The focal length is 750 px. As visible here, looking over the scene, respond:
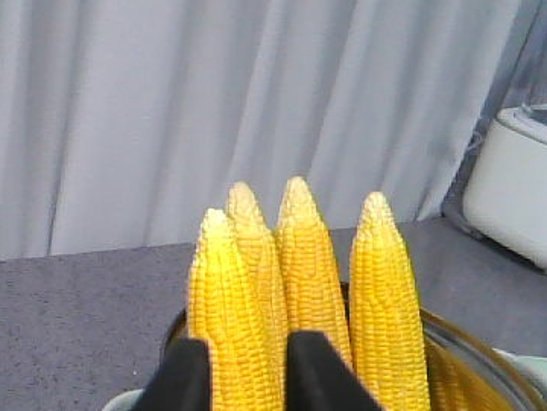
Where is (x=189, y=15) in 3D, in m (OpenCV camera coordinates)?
(-0.082, -0.184, 0.728)

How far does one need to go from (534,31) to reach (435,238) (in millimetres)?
296

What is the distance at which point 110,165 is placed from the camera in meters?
0.747

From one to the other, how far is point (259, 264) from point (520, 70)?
2.247 feet

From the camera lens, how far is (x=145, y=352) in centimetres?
65.3

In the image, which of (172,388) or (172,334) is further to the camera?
(172,334)

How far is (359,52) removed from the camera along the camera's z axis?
2.794 feet

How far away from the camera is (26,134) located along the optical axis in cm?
69.2

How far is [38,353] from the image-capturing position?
2.040 ft

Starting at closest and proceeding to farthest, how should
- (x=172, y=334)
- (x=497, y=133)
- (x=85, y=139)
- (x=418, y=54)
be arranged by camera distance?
1. (x=172, y=334)
2. (x=85, y=139)
3. (x=418, y=54)
4. (x=497, y=133)

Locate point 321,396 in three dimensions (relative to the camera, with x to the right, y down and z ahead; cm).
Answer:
(0.6, 2.4, 9.5)

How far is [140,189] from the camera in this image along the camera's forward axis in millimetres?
781

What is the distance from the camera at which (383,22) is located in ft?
2.854

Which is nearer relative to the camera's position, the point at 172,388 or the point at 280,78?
the point at 172,388

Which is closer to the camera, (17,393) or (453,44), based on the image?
(17,393)

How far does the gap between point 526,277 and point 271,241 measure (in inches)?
23.36

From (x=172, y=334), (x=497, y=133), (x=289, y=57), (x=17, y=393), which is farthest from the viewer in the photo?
(x=497, y=133)

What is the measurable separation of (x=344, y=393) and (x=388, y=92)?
2.860 ft

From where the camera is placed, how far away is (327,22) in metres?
0.833

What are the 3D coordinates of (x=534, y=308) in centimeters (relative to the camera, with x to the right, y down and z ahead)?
(30.4, 12.0, 89.7)

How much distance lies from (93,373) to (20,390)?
6.0 centimetres

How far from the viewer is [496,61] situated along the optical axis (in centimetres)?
97.3

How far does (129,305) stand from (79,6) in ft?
0.922
